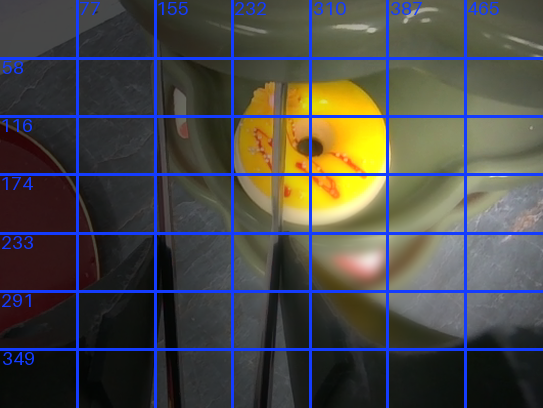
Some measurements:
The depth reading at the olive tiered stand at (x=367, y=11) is 9.6 centimetres.
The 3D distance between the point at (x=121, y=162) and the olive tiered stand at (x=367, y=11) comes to 29.4 centimetres.
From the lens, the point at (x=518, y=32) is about 9.4 centimetres away.
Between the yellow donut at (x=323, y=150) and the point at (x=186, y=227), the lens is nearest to the yellow donut at (x=323, y=150).
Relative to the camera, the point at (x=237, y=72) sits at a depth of 10.7 centimetres.
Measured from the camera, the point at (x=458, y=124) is 20.8 centimetres away.
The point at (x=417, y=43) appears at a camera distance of 9.8 centimetres.
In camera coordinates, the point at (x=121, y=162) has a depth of 35.2 centimetres.
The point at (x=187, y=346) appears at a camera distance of 31.9 centimetres.
